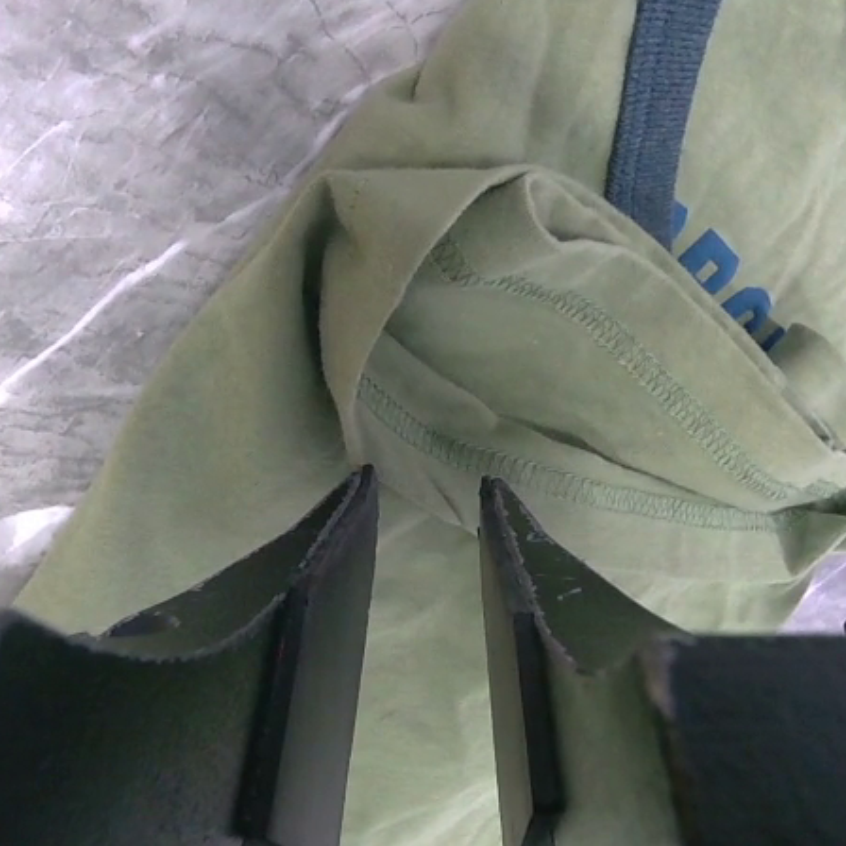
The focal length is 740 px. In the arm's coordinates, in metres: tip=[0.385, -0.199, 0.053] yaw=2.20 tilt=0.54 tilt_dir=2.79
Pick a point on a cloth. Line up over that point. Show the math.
Cloth: pixel (448, 316)
Where the gripper would land: (403, 455)
Gap right in the picture ≈ 0.014 m
Gap up in the picture ≈ 0.027 m
Picture right, in the arm's axes = (cos(yaw), sin(yaw)) = (cos(2.20), sin(2.20)) = (-0.589, 0.808)
Picture up, in the arm's axes = (-sin(yaw), cos(yaw)) = (-0.808, -0.589)
Move = gap right × picture right + gap up × picture up = 0.014 × (-0.589, 0.808) + 0.027 × (-0.808, -0.589) = (-0.030, -0.005) m
Target = tip + move = (0.385, -0.199) + (-0.030, -0.005) = (0.355, -0.204) m
Distance to move = √((-0.030)² + (-0.005)²) = 0.030 m
Lined up before the move (within 0.02 m)? 0.030 ≥ 0.02, so no
